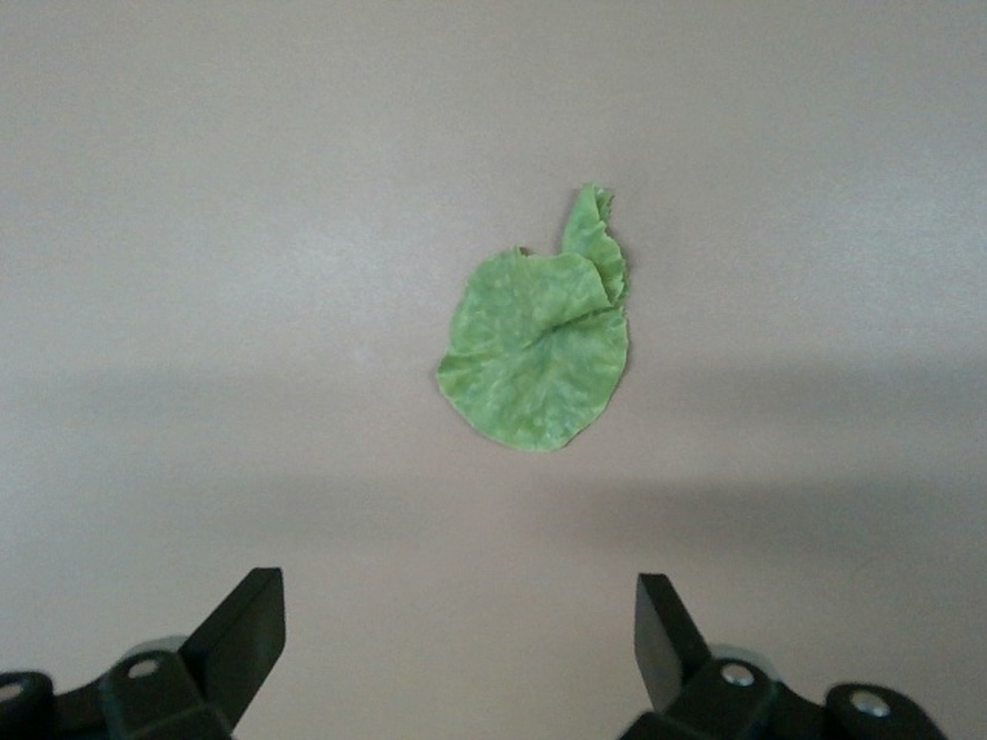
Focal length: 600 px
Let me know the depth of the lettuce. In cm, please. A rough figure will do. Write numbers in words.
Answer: thirty-four centimetres
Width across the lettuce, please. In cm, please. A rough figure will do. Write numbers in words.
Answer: ten centimetres
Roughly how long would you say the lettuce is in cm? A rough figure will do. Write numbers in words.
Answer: fifteen centimetres
